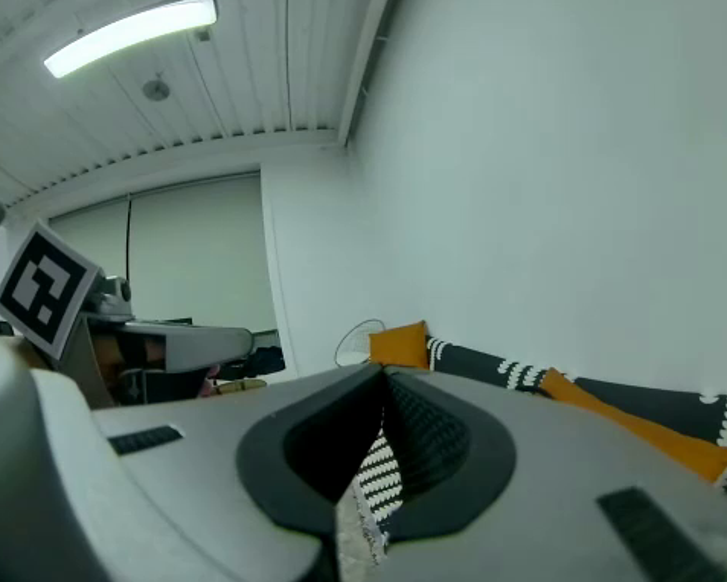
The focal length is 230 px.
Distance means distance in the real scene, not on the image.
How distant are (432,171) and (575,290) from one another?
86.4 cm

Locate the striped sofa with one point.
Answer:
(611, 398)

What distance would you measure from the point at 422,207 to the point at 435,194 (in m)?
0.141

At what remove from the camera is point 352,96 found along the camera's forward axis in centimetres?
158.1

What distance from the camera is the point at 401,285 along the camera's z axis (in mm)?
1704

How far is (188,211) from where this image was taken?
7.138ft

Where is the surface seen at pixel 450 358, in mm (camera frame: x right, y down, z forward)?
(446, 365, 1157)

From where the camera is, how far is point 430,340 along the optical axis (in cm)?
139.0

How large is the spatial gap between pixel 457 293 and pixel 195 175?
9.345ft

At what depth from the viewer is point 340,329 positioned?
2267mm

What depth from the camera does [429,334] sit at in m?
1.446

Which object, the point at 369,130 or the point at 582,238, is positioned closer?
the point at 582,238

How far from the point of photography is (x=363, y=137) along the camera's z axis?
189.3 cm

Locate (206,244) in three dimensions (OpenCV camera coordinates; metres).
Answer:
(-1.702, -0.446, 2.216)

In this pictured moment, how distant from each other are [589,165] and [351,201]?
85.72 inches

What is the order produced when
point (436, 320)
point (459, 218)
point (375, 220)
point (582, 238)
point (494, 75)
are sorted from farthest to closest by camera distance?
point (375, 220)
point (436, 320)
point (459, 218)
point (494, 75)
point (582, 238)

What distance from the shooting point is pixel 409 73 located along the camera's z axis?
970mm

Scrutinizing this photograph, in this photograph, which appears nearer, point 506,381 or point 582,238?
point 582,238
